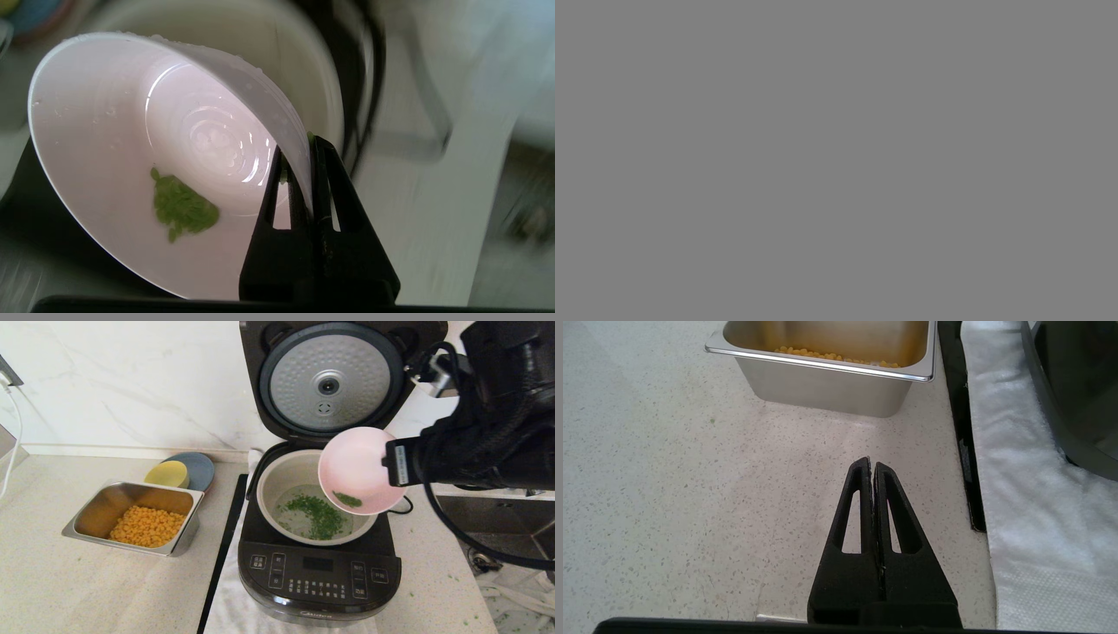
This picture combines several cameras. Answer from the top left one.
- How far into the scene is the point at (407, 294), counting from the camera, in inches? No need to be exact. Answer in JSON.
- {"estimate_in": 15}
